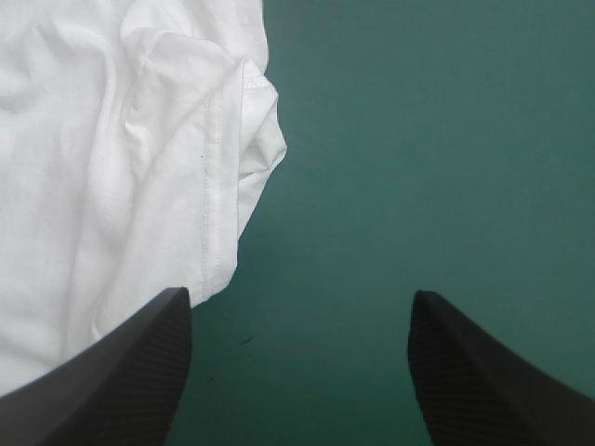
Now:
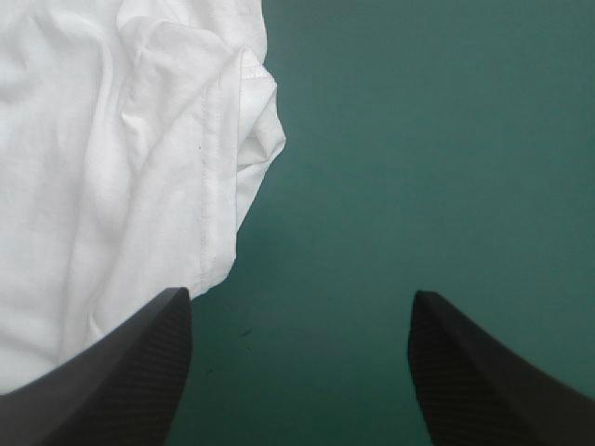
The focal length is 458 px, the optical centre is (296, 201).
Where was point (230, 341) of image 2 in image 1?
[231, 349]
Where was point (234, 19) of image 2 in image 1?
[236, 30]
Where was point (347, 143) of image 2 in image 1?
[347, 151]
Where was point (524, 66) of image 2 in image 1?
[522, 75]
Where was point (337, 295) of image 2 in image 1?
[338, 302]
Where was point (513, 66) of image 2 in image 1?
[511, 75]
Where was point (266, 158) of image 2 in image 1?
[267, 167]
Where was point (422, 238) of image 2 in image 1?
[422, 245]
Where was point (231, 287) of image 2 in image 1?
[233, 295]
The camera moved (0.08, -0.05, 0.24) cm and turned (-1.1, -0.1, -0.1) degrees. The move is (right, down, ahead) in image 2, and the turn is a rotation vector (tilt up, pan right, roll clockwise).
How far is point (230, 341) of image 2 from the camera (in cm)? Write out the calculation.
Same point in image 1: (231, 349)
Lens distortion: small
Corrected for the turn = (231, 349) rotated by (1.1, 0.1, 0.1) degrees = (232, 339)
Shift in x = 232 − 230 = 2 px, too small to triangulate
Estimated depth ≈ 29.3 cm
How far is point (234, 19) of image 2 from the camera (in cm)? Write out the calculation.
Same point in image 1: (236, 30)
Lens distortion: small
Corrected for the turn = (236, 30) rotated by (1.1, 0.1, 0.1) degrees = (237, 20)
Shift in x = 237 − 234 = 3 px, too small to triangulate
Estimated depth ≈ 28.0 cm
